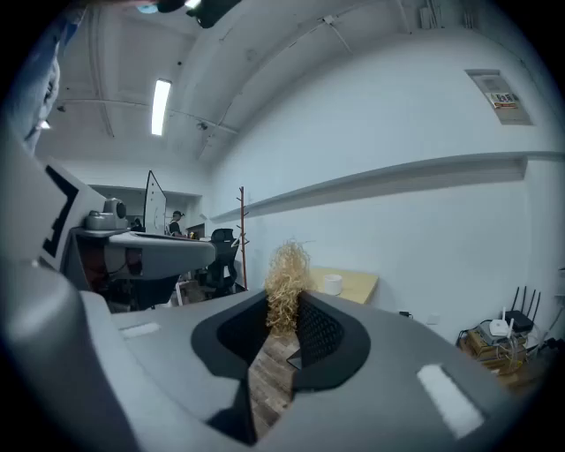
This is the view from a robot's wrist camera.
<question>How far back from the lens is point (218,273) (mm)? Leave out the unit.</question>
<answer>1570</answer>
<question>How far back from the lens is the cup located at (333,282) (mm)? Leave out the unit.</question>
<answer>602</answer>
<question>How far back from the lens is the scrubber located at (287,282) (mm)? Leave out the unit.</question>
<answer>100</answer>
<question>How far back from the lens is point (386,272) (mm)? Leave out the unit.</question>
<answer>797</answer>
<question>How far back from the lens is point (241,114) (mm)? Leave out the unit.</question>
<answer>1768</answer>
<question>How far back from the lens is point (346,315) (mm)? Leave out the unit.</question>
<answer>64</answer>
